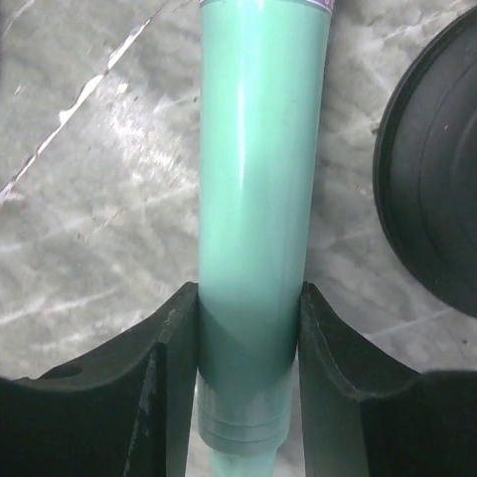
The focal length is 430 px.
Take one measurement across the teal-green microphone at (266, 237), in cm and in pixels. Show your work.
True size ≈ 3.1 cm
Edge pixels: (198, 237), (306, 238)
Size in the image = √((306 - 198)² + (238 - 237)²) = 108 px
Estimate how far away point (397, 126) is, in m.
0.131
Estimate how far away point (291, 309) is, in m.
0.131
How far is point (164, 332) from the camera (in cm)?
9.6
